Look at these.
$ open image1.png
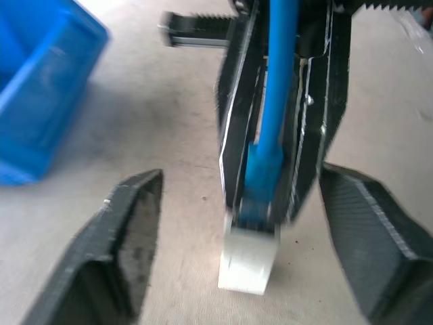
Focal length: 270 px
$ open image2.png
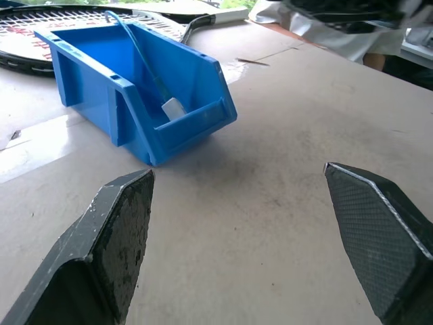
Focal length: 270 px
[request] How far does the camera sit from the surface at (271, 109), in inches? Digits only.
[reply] 13.7
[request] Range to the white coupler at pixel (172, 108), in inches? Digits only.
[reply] 10.5
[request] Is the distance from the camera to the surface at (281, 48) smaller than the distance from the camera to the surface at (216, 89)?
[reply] No.
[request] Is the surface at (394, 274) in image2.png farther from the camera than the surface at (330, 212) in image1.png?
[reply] No.
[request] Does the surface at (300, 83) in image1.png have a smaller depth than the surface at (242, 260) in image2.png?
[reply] Yes.
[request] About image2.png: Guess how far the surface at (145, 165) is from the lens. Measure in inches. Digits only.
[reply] 8.9
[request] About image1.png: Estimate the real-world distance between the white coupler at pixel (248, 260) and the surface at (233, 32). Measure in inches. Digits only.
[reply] 3.0
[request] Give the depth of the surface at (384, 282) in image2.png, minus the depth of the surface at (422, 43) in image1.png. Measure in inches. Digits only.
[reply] -5.8
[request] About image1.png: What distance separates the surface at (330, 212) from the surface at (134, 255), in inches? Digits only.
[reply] 2.6
